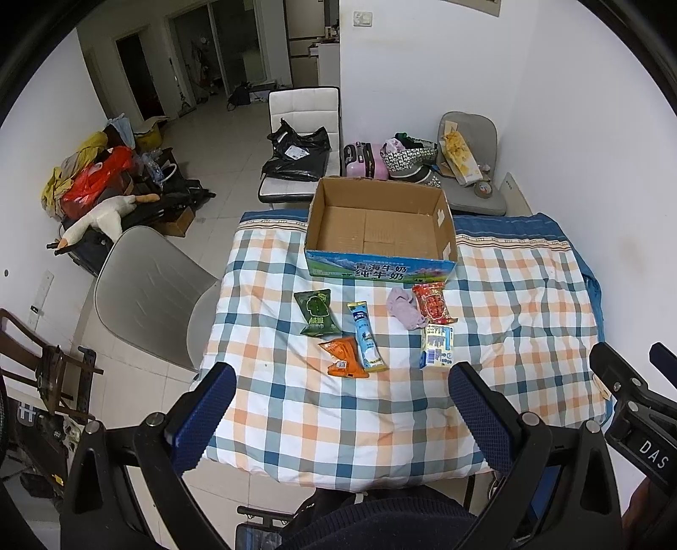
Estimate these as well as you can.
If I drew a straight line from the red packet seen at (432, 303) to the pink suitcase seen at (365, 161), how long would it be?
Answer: 103.2 centimeters.
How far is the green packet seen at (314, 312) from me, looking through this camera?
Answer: 55.4 centimeters.
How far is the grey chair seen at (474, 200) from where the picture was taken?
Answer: 126.7 centimeters.
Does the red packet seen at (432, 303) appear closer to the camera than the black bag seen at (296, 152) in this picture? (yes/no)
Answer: Yes.
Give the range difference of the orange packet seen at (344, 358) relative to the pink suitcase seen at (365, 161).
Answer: -78.8 centimeters.
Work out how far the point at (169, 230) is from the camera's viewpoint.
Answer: 171.8 centimeters.
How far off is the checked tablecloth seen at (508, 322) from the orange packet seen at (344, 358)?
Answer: 43.3 centimeters.
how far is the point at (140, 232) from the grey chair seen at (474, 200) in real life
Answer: 157.6 centimeters.
